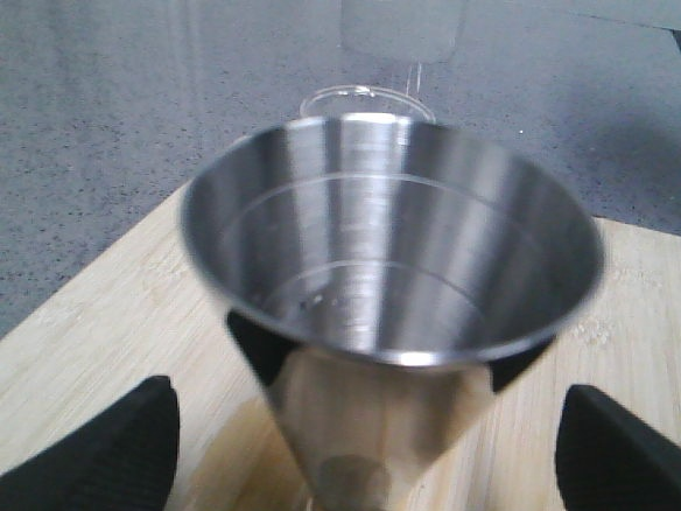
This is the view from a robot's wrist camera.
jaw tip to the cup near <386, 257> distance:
4 cm
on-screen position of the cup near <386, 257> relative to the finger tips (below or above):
above
